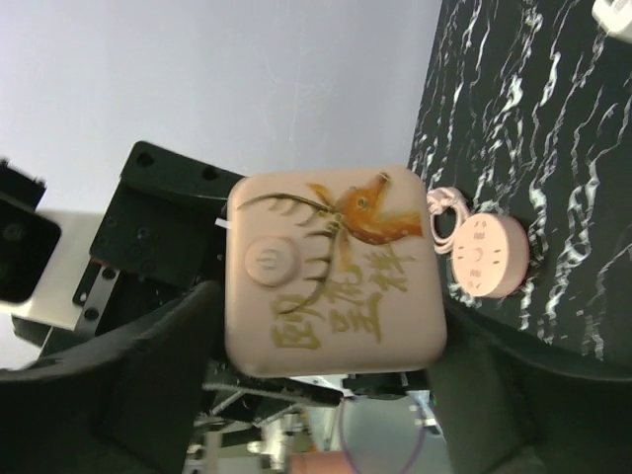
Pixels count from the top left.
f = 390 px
Question: From the tips of the fingers, how far forward along the approach axis is the white power strip near [615, 19]?
Answer: Around 265 millimeters forward.

Question: For the next grasp on the white power strip near [615, 19], shift left or shift right?
Answer: Right, no doubt.

